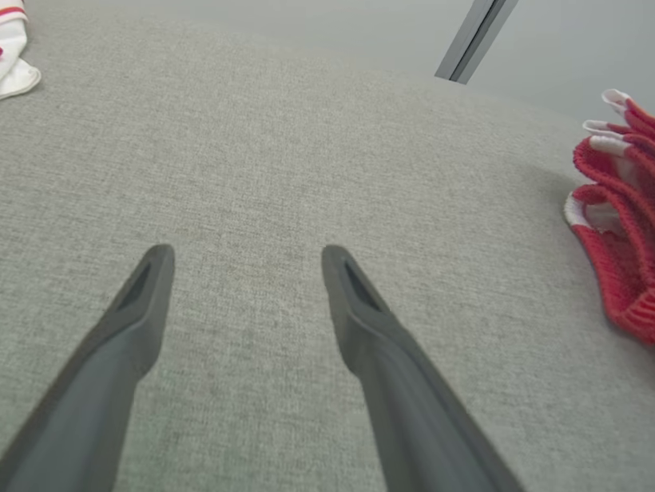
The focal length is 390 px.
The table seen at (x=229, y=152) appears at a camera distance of 20 cm.
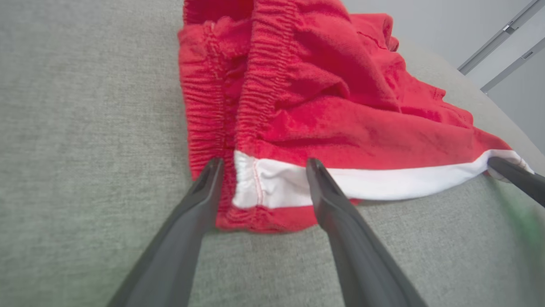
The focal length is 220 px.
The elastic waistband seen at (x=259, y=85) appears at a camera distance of 10 cm.
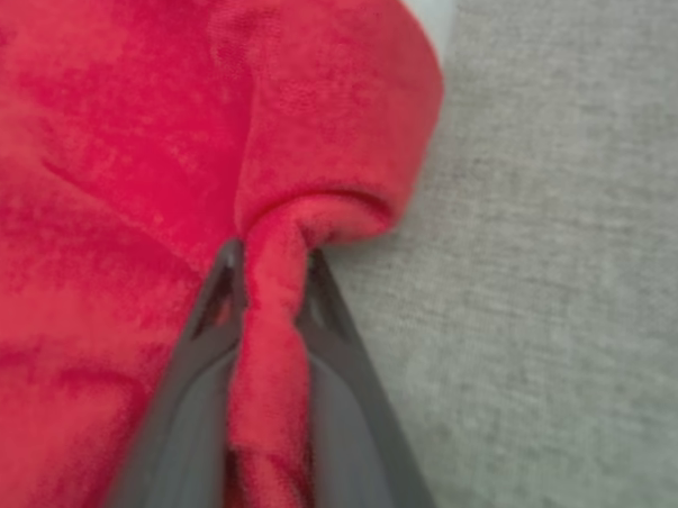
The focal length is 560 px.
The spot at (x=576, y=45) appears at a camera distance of 12 cm.
